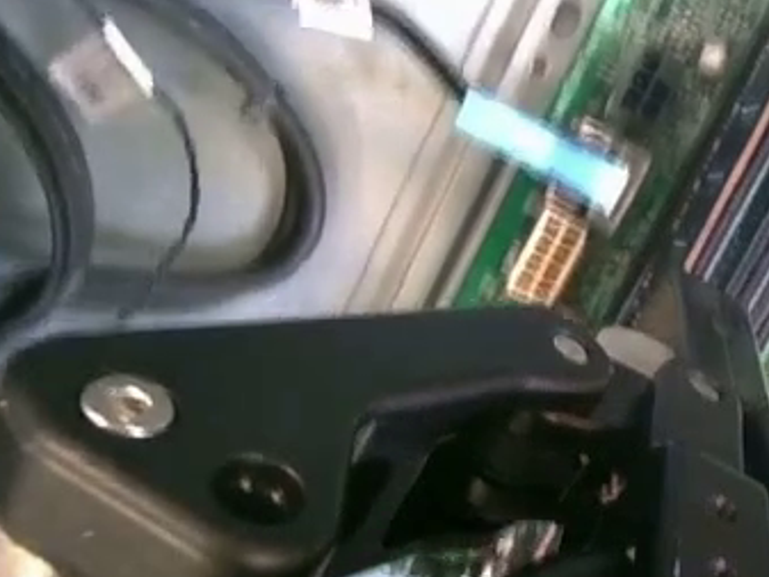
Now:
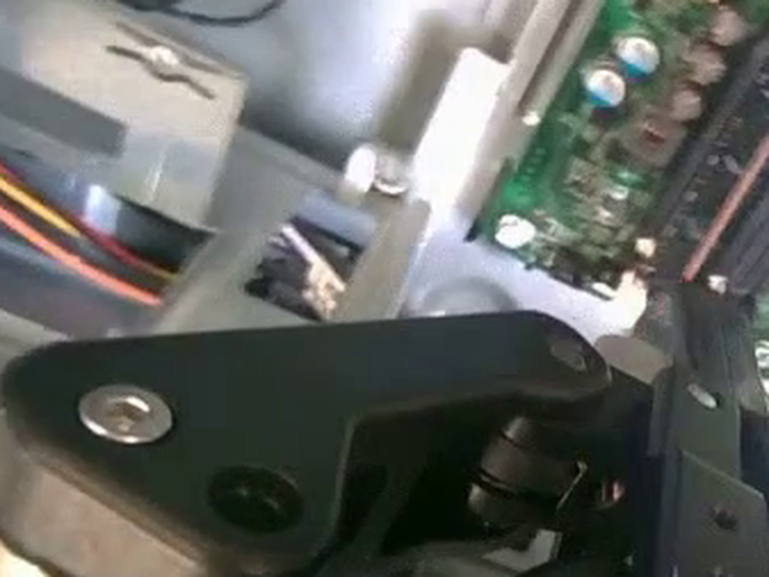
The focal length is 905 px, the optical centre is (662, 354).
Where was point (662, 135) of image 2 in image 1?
hidden
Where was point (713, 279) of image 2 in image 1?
hidden
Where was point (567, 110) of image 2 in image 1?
hidden
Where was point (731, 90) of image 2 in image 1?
hidden
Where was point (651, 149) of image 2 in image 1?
hidden
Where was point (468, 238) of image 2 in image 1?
hidden
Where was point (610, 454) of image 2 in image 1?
on the gripper
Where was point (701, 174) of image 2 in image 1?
hidden
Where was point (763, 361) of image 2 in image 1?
out of view
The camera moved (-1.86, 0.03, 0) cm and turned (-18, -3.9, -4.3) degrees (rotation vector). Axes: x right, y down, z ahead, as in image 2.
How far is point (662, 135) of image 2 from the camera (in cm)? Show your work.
Same point in image 1: hidden, so can't triangulate
Depth ≈ 19.8 cm
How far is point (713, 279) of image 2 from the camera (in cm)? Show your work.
Same point in image 1: hidden, so can't triangulate
Depth ≈ 21.9 cm
